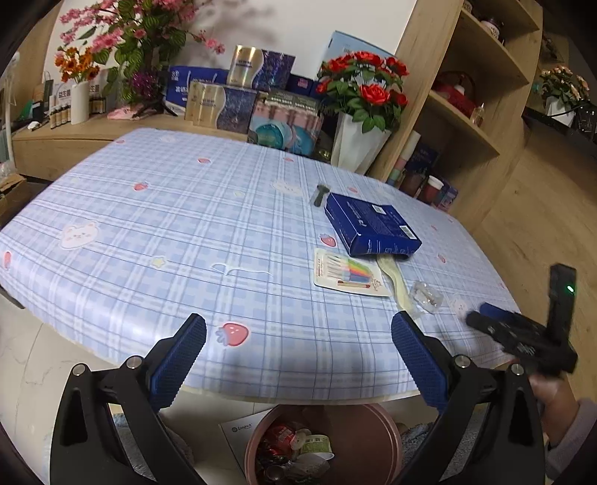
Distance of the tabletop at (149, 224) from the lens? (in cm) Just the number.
25.8
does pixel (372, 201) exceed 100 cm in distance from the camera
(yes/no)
No.
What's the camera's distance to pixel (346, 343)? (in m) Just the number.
0.226
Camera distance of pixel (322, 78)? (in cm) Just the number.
64.3
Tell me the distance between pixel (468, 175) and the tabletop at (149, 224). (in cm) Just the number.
106.7
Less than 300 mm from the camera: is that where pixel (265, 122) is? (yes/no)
No.
